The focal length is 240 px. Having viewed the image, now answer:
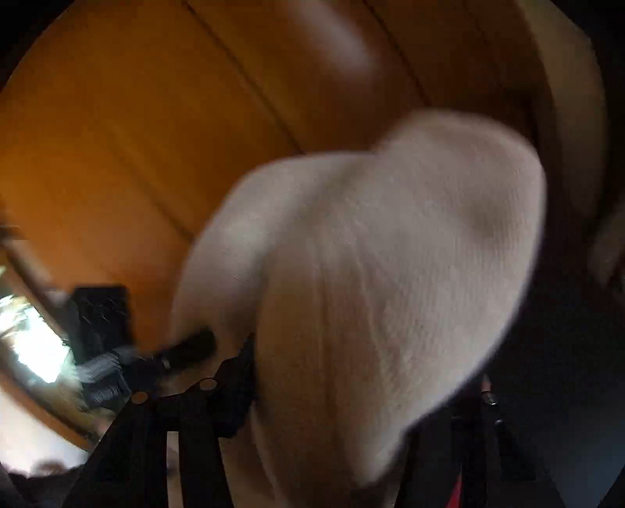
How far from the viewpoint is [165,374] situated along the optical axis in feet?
0.398

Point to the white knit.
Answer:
[371, 274]
